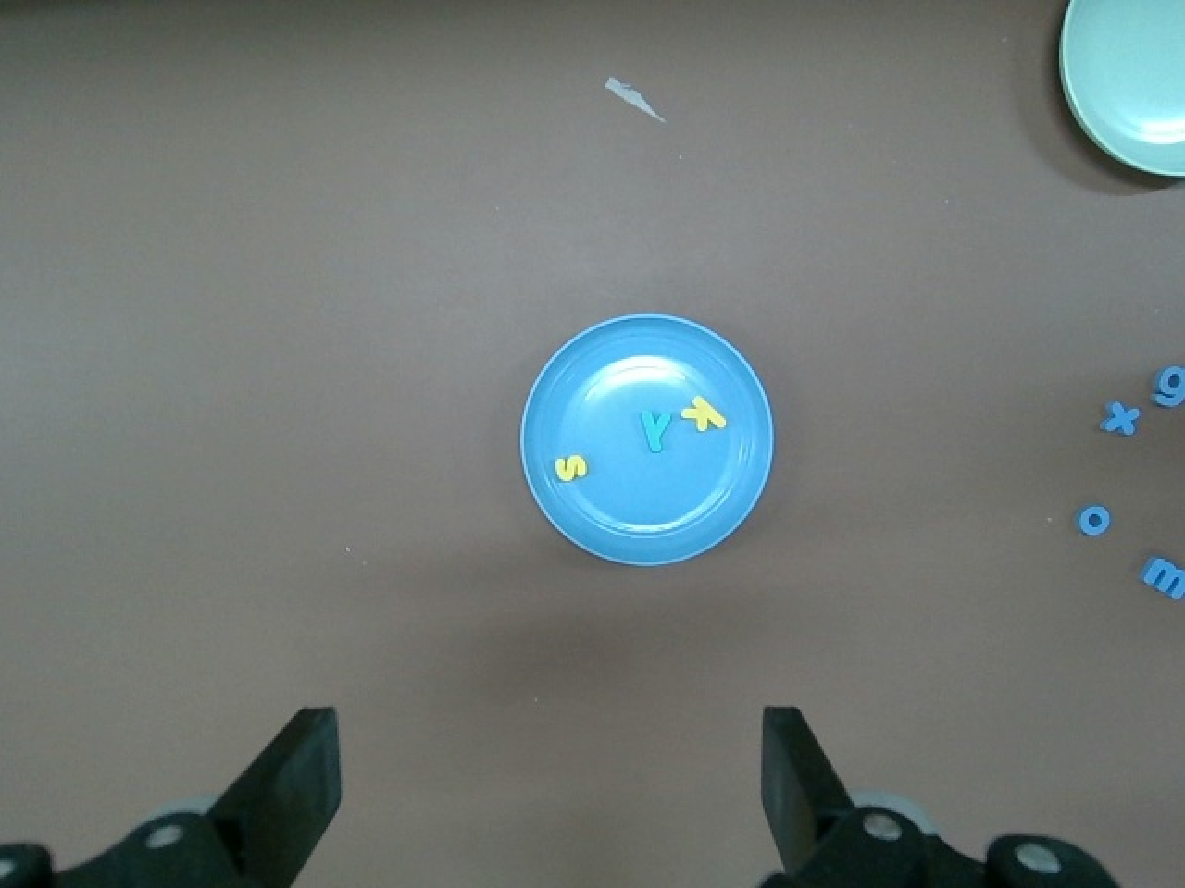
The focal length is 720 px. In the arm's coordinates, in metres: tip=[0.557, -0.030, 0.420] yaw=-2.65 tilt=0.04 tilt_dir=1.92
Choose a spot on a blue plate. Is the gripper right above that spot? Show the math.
Blue plate: at (648, 424)
Where the gripper would land: (588, 465)
Error right in the picture ≈ 0.049 m
Error up in the picture ≈ 0.033 m
Picture right, in the arm's axes = (cos(yaw), sin(yaw)) = (cos(-2.65), sin(-2.65)) = (-0.882, -0.472)
Picture up, in the arm's axes = (-sin(yaw), cos(yaw)) = (0.472, -0.882)
Move = error right × picture right + error up × picture up = 0.049 × (-0.882, -0.472) + 0.033 × (0.472, -0.882) = (-0.028, -0.052) m
Goal = tip + move = (0.557, -0.030) + (-0.028, -0.052) = (0.529, -0.082) m
Distance to move = √((-0.028)² + (-0.052)²) = 0.059 m
Lined up (within 0.02 m)? 0.059 ≥ 0.02, so no
